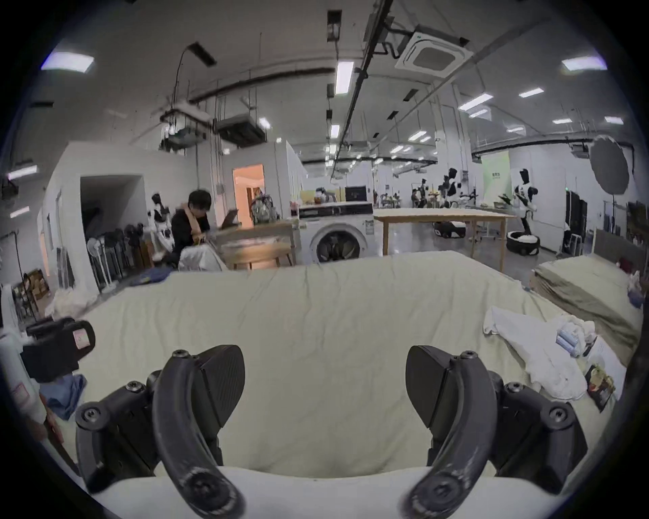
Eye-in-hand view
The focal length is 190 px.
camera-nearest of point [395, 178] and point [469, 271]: point [469, 271]
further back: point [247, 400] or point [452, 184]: point [452, 184]
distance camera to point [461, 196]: 3.379 m
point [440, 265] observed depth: 0.782 m
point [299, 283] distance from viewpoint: 0.750 m
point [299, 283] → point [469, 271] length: 0.732 m
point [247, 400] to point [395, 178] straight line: 8.226 m
